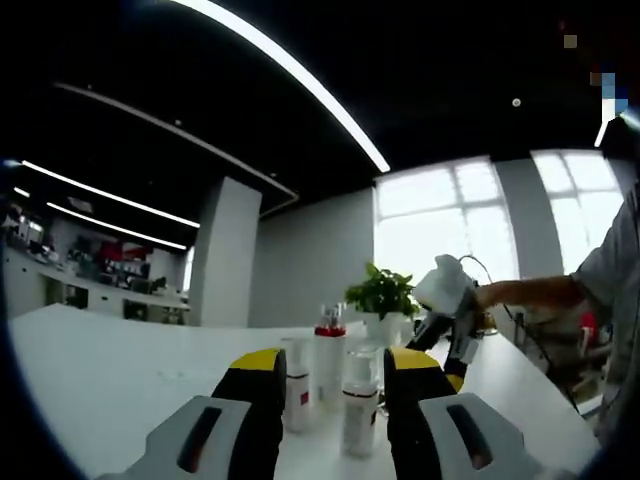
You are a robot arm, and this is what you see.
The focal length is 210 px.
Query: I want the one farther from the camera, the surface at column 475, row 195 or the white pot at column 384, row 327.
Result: surface at column 475, row 195
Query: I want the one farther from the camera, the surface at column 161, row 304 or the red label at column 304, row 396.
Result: surface at column 161, row 304
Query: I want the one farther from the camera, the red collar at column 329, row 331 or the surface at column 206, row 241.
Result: surface at column 206, row 241
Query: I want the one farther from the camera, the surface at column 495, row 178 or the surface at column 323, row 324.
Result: surface at column 495, row 178
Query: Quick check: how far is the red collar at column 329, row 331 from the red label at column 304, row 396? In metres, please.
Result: 0.10
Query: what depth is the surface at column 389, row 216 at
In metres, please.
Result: 2.67
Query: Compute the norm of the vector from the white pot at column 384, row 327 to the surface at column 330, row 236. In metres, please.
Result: 2.28
